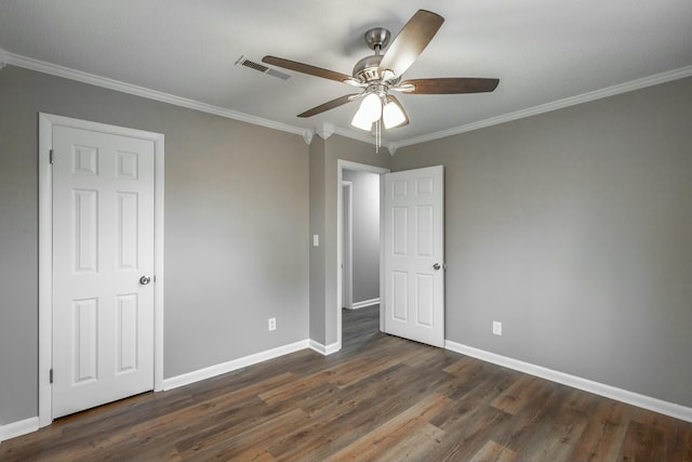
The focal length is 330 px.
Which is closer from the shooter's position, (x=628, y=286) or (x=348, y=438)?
(x=348, y=438)

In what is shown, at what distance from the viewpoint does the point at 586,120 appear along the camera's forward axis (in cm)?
269

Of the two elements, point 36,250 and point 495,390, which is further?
point 495,390

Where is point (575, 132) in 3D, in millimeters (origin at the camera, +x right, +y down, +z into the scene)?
(1938, -830, 2744)

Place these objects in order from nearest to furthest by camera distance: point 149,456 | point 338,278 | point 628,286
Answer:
point 149,456 < point 628,286 < point 338,278

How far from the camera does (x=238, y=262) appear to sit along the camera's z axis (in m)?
3.10

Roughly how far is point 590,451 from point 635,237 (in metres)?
1.56

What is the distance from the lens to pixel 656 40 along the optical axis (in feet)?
6.27

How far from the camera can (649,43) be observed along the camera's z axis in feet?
6.38

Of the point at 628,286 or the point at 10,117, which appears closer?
the point at 10,117

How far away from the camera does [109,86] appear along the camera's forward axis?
7.88 feet

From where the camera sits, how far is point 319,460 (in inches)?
74.4

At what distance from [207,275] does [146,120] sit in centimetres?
136

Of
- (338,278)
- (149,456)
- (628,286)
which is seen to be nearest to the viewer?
(149,456)

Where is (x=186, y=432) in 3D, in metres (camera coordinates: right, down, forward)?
(-1.05, 1.33, 2.15)

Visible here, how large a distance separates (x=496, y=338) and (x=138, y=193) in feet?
11.4

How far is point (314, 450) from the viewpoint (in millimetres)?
1970

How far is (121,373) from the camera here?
2502 millimetres

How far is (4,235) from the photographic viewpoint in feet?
6.77

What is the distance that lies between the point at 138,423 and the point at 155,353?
1.75ft

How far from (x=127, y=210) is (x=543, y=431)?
3.36 metres

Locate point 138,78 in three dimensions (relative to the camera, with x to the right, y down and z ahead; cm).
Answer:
(-150, -111, 236)

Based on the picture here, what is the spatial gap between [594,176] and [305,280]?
2843mm
